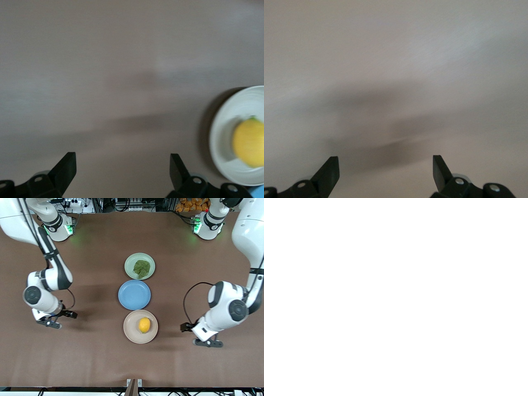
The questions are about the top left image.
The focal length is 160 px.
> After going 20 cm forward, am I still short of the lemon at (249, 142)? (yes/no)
No.
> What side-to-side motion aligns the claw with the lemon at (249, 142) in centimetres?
My estimate is 21.0 cm to the right.
